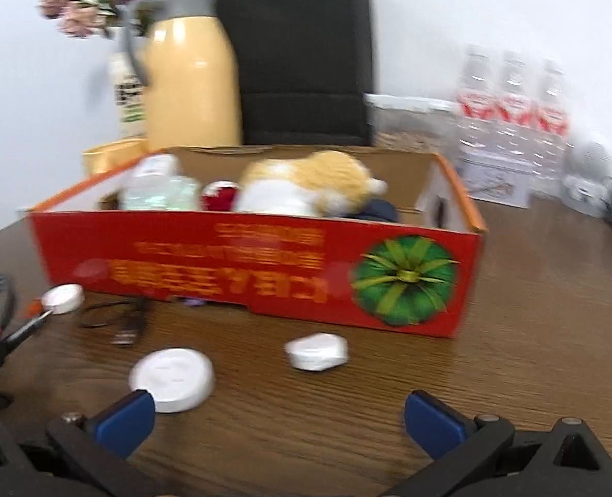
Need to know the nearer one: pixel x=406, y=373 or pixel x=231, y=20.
Pixel x=406, y=373.
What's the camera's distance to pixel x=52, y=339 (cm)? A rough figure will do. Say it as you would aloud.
Twenty-two centimetres.
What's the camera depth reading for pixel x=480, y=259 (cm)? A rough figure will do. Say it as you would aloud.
Thirty-three centimetres.
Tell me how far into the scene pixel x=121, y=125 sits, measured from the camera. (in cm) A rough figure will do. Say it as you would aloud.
Fifty-nine centimetres.
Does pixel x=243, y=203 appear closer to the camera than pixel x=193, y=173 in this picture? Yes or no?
Yes.
